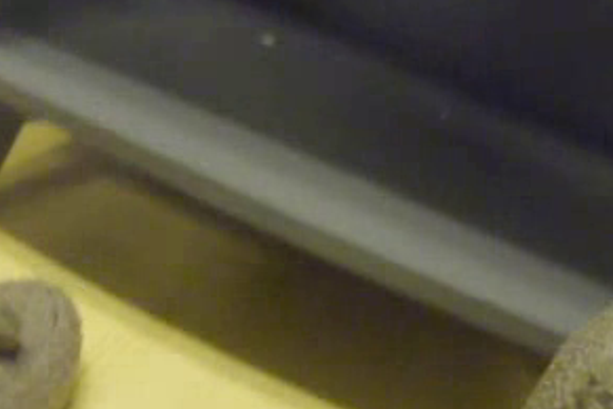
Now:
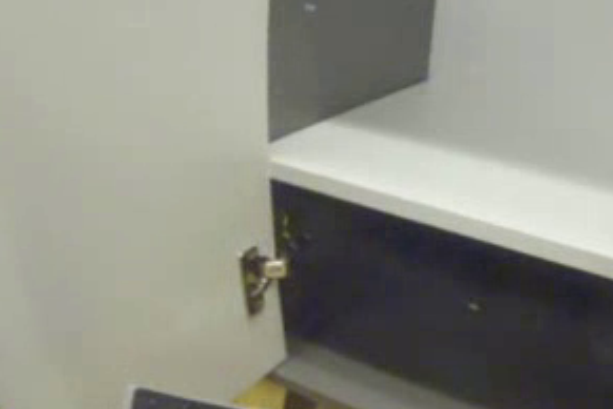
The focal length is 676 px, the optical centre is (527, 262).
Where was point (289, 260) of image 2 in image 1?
out of view
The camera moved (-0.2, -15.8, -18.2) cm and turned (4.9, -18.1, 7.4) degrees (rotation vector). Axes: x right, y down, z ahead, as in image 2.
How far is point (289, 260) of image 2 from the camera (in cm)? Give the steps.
In image 1: out of view, so can't triangulate
Estimated depth: about 51.4 cm
